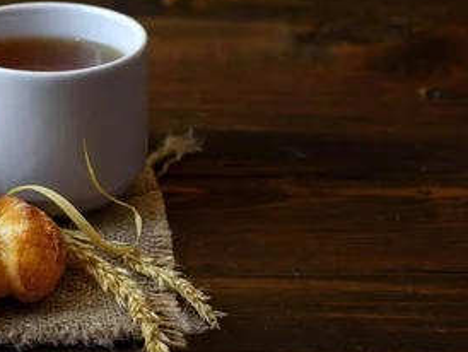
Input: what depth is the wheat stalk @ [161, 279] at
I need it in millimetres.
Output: ~712 millimeters.
